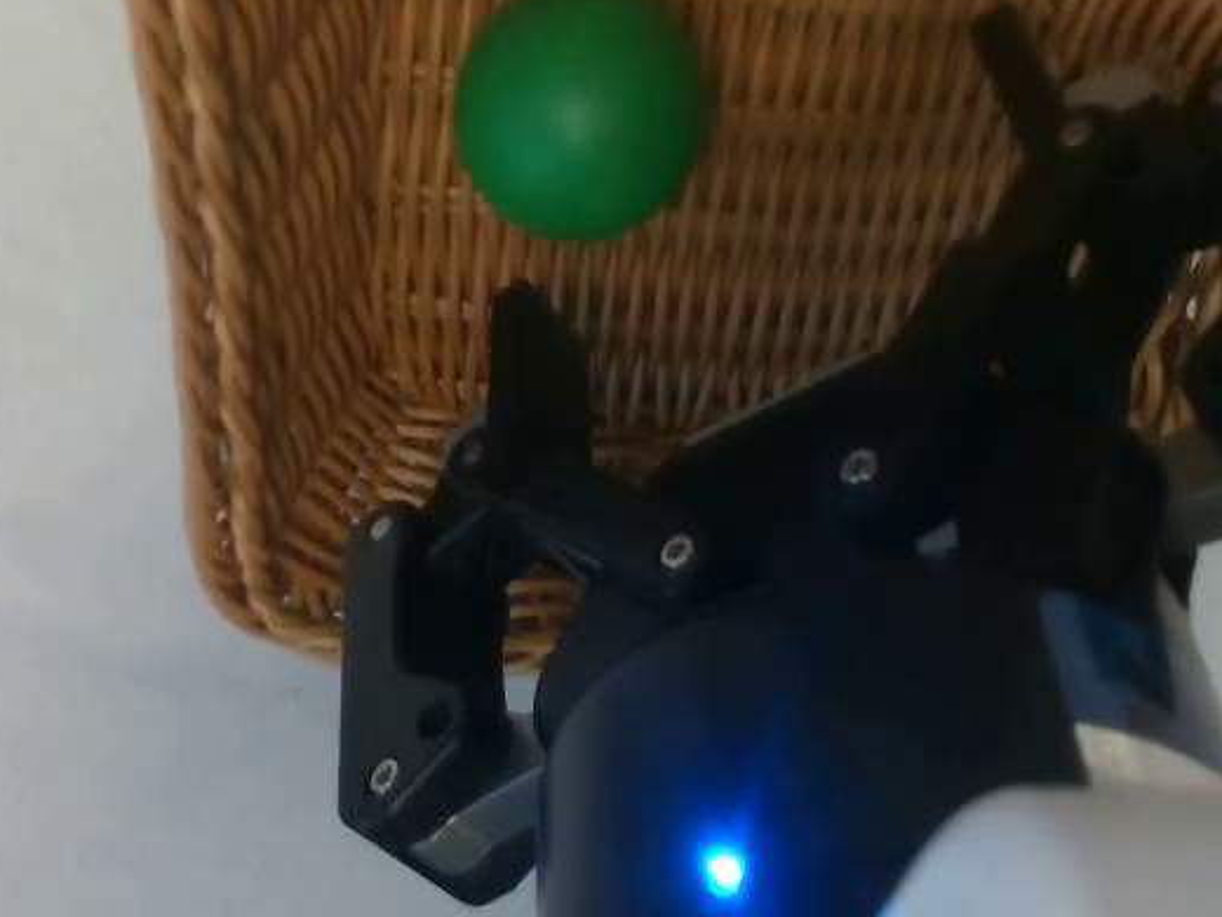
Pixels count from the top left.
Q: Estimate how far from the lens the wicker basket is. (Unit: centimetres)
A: 27.0
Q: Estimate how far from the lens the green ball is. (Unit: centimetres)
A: 23.7
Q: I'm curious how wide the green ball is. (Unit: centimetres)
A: 4.5
